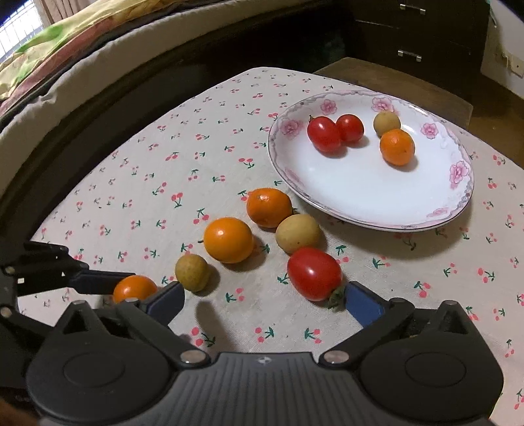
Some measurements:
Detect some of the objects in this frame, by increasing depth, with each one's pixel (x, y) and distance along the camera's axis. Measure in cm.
red tomato: [315, 274]; 14.1 cm
white floral plate: [356, 186]; 19.4 cm
red tomato: [323, 132]; 20.5 cm
red tomato: [351, 128]; 20.6 cm
colorful fabric: [150, 203]; 23.0 cm

